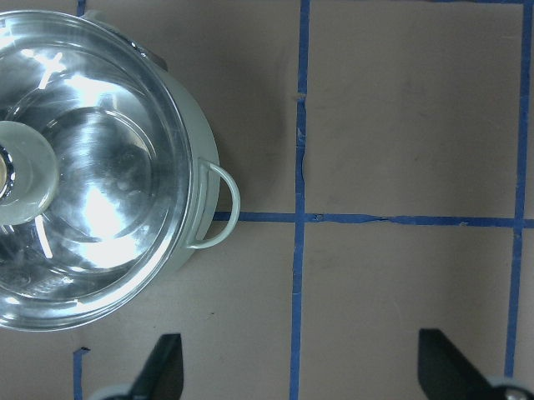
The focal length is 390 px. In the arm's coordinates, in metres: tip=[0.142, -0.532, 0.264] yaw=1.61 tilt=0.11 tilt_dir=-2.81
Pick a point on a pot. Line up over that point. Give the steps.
Pot: pixel (112, 174)
Going straight down, the gripper lands at: (288, 256)
Error right in the picture ≈ -0.167 m
Error up in the picture ≈ 0.088 m
Picture right, in the arm's axes = (cos(yaw), sin(yaw)) = (cos(1.61), sin(1.61)) = (-0.039, 0.999)
Picture up, in the arm's axes = (-sin(yaw), cos(yaw)) = (-0.999, -0.039)
Move = error right * picture right + error up * picture up = -0.167 * (-0.039, 0.999) + 0.088 * (-0.999, -0.039) = (-0.081, -0.170) m
Goal = tip + move = (0.142, -0.532) + (-0.081, -0.170) = (0.061, -0.702) m
Distance to move = sqrt((-0.081)^2 + (-0.170)^2) = 0.188 m
Lined up before moving (within 0.02 m)? 0.188 >= 0.02, so no
